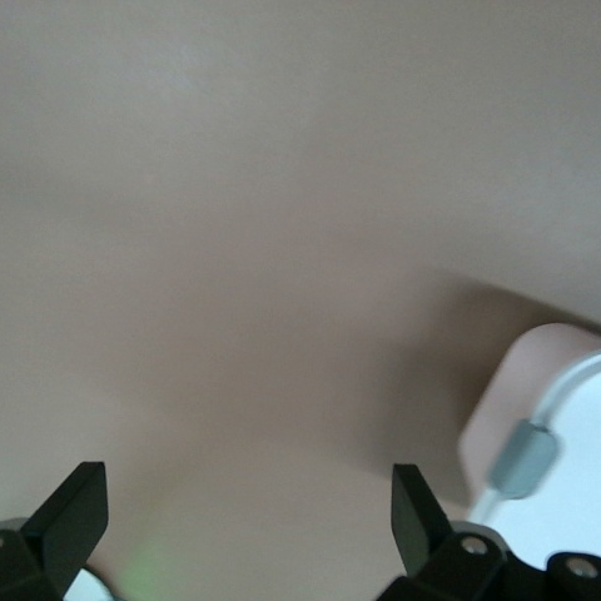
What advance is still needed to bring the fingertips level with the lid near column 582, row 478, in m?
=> 0.213 meters.
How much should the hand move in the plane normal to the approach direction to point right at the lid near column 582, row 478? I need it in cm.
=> Right: 25.2 centimeters, then down: 9.5 centimeters.
